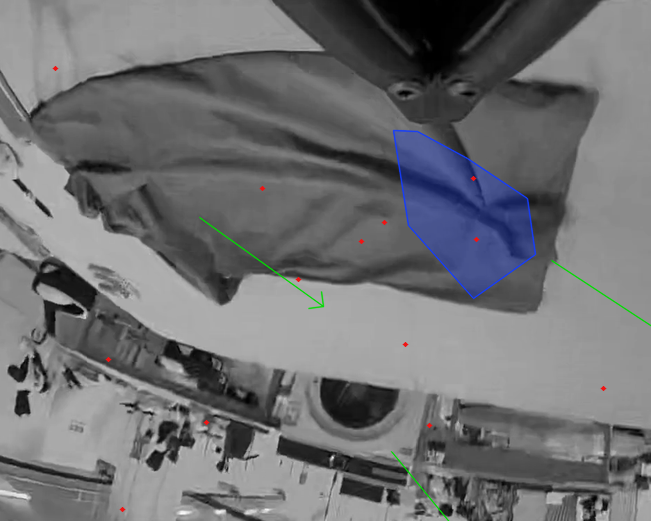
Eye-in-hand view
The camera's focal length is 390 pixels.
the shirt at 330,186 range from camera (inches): 15
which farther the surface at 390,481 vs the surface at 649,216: surface at 390,481
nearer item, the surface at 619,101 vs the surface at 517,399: surface at 619,101
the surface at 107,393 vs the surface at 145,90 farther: surface at 107,393
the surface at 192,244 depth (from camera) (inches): 23
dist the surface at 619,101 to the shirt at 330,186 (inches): 11
